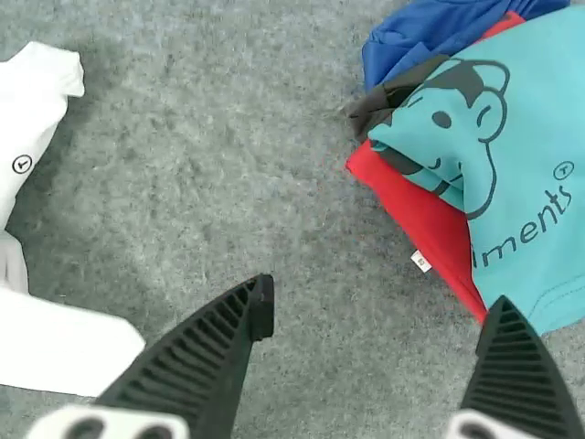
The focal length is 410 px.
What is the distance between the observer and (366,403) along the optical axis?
297 mm

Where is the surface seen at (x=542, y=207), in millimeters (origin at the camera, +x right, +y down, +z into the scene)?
(131, -7, 224)

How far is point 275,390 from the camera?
29.1cm

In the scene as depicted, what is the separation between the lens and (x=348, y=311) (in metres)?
0.29

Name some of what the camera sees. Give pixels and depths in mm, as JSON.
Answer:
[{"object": "teal shirt", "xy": [494, 183], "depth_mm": 214}, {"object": "red shirt", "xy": [430, 230], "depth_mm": 234}, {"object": "blue shirt", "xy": [430, 41], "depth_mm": 279}]

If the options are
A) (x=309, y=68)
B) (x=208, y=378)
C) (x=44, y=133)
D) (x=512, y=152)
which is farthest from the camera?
(x=309, y=68)

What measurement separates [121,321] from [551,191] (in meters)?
0.26

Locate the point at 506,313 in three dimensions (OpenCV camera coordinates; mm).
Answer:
(55, 25, 110)

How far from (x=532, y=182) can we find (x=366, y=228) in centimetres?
10.8

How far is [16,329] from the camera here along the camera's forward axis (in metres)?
0.23

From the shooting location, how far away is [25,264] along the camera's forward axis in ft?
0.89

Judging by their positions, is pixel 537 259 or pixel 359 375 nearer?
pixel 537 259

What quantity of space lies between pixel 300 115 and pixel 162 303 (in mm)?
160

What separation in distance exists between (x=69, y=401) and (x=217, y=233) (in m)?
0.15

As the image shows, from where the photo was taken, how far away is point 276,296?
28.8 cm

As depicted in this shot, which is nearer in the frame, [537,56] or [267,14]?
[537,56]

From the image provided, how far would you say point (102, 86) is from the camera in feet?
0.90

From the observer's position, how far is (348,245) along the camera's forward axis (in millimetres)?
292
